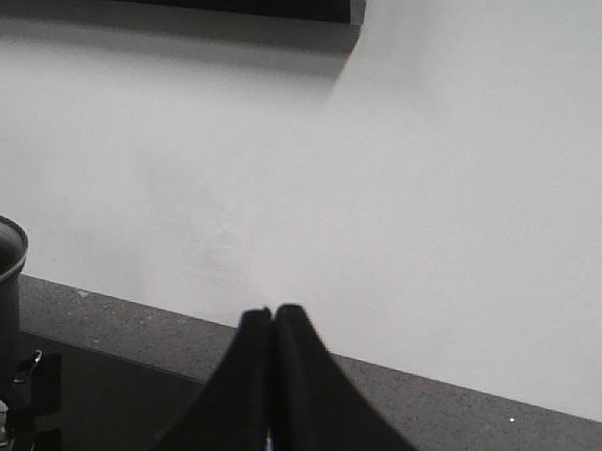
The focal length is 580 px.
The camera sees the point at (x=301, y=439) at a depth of 7.2 centimetres.
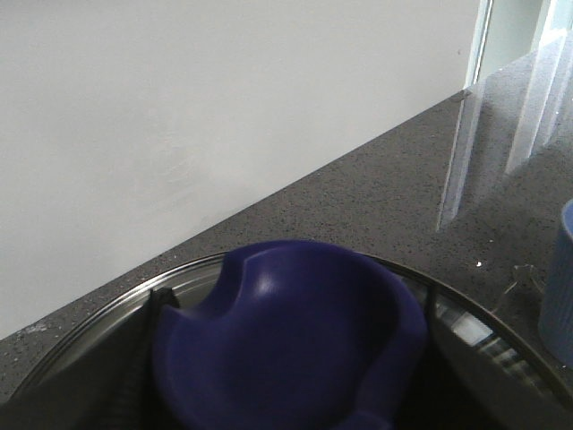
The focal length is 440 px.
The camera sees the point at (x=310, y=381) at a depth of 9.1 centimetres.
